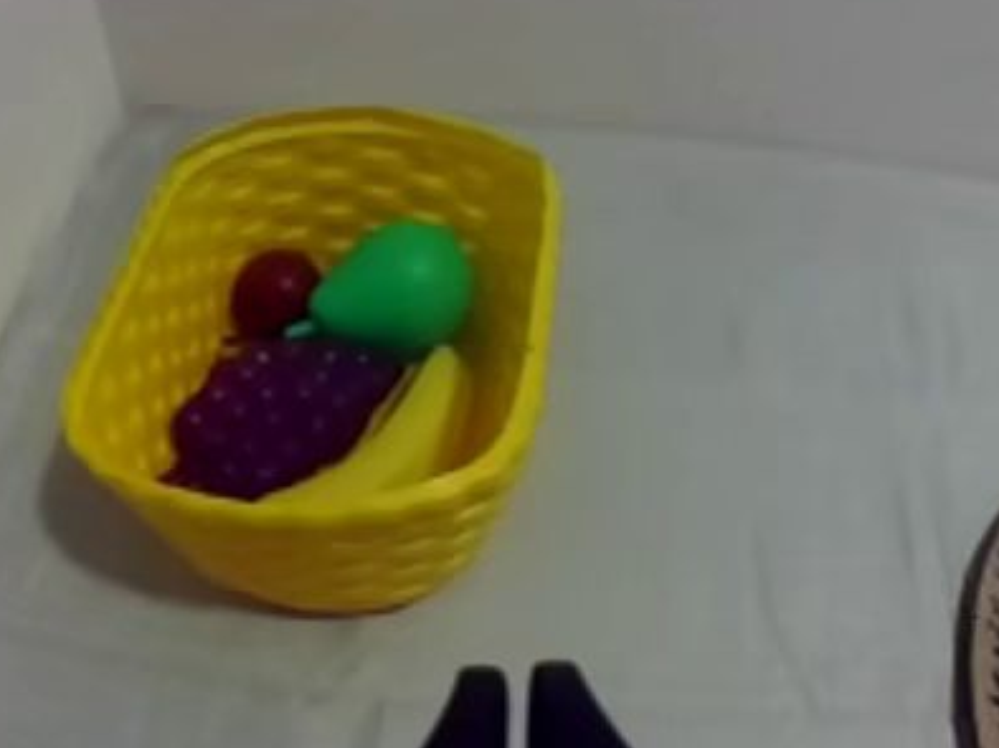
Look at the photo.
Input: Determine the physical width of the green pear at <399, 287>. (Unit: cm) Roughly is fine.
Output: 7 centimeters
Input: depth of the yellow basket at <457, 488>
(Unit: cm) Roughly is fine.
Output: 35 centimeters
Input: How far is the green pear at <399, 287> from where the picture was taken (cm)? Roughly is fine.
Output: 46 centimeters
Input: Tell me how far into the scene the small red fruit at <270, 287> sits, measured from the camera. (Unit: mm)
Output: 477 millimeters
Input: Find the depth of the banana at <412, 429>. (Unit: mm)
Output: 420 millimeters
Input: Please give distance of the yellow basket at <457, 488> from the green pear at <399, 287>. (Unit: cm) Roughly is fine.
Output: 14 centimeters
